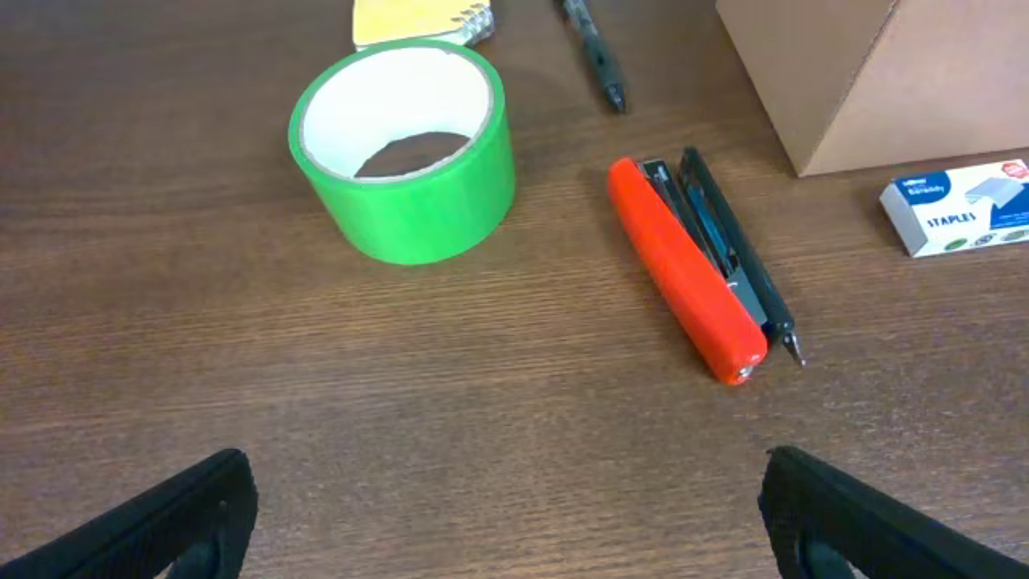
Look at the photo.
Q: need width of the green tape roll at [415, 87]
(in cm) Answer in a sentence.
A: A grasp on the green tape roll at [415, 87] requires a jaw opening of about 8.0 centimetres.
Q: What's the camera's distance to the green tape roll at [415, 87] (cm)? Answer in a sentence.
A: The estimated depth of the green tape roll at [415, 87] from the camera is 24.6 centimetres.
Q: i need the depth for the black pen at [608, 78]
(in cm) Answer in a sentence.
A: In camera coordinates, the black pen at [608, 78] has a depth of 27.1 centimetres.
